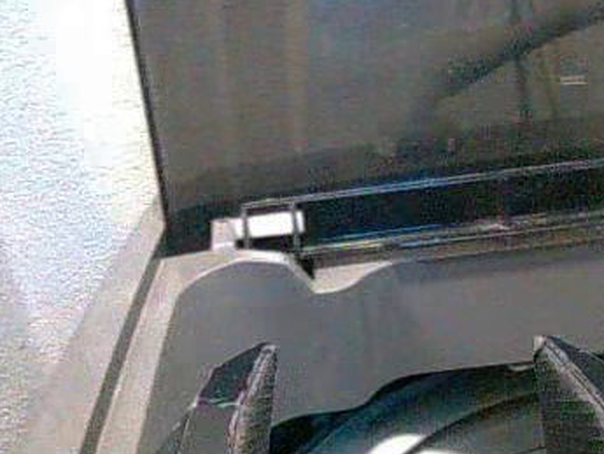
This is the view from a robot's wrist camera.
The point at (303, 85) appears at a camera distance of 37.5 cm.
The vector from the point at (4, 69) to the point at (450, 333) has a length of 37.6 cm.
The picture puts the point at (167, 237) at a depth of 37.7 cm.
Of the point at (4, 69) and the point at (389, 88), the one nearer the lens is the point at (389, 88).
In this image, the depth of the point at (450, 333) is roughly 39.2 cm.
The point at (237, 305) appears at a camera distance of 34.8 cm.
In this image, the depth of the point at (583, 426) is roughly 8.5 cm.
